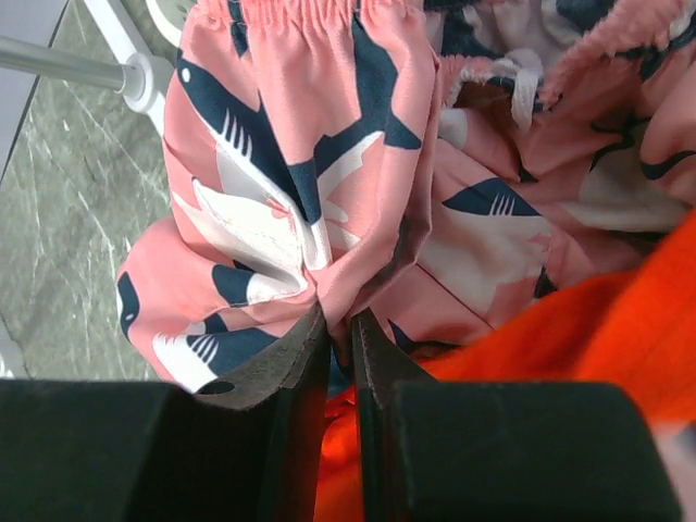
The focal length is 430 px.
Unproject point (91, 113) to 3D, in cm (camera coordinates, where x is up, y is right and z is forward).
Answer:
(17.6, -32.1, 51.4)

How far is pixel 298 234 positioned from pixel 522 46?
112 mm

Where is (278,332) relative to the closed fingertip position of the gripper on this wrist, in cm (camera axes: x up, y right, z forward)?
(-0.7, -2.2, 0.1)

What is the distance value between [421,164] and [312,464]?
0.288 ft

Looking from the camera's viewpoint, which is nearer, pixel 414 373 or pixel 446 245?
pixel 414 373

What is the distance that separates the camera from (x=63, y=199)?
0.570 metres

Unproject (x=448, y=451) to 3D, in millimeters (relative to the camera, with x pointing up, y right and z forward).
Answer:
(-14, 7, 31)

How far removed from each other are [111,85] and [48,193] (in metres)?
0.288

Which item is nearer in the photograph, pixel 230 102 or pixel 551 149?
pixel 230 102

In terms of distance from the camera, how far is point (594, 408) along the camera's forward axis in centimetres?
3.2

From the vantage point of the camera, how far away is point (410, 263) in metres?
0.141

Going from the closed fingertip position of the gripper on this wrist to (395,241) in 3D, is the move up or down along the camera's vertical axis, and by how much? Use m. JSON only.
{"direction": "up", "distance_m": 0.023}

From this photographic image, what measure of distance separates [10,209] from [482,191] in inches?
30.43

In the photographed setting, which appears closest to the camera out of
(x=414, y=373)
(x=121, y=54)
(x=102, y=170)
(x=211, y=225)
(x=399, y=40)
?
(x=414, y=373)

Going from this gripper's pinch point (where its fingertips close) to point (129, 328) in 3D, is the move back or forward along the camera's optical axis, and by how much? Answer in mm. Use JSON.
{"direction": "forward", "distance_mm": 29}

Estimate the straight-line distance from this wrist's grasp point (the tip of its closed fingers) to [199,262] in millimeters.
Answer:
55

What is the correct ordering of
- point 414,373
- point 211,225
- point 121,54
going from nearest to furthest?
point 414,373 → point 211,225 → point 121,54

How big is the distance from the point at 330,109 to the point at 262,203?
3.8 cm

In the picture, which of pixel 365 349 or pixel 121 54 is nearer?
pixel 365 349

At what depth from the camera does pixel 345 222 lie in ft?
0.435

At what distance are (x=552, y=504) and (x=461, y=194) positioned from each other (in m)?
0.136

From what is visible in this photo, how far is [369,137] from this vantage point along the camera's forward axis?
0.123 metres

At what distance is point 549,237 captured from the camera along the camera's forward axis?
0.532 feet

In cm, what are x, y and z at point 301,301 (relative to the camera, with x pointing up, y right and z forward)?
(-1.4, -1.8, 14.4)

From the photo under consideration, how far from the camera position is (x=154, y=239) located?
0.557 ft

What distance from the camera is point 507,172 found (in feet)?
0.550

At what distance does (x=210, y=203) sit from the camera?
0.485 ft
